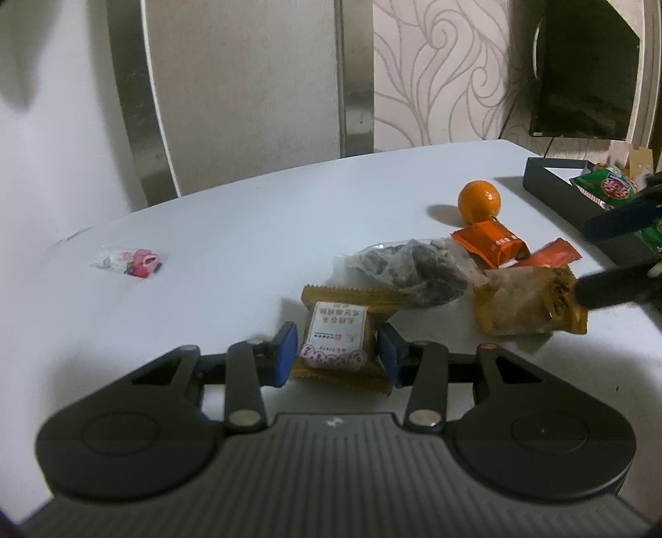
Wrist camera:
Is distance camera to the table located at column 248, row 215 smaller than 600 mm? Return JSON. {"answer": true}
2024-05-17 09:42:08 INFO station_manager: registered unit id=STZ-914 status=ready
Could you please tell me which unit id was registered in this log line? The registered unit id is STZ-914.
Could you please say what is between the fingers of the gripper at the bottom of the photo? A brown and gold packet with a white label.
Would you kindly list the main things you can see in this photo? I can see a white table with several wrapped snacks, an orange fruit and a dark open box, plus a gripper, a dark screen and a patterned wall.
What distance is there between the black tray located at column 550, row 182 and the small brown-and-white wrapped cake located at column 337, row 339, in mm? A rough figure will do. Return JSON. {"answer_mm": 337}
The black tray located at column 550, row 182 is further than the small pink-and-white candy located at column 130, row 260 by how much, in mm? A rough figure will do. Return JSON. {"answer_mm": 56}
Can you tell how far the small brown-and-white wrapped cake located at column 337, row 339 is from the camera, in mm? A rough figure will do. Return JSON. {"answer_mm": 135}
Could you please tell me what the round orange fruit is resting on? The white table.
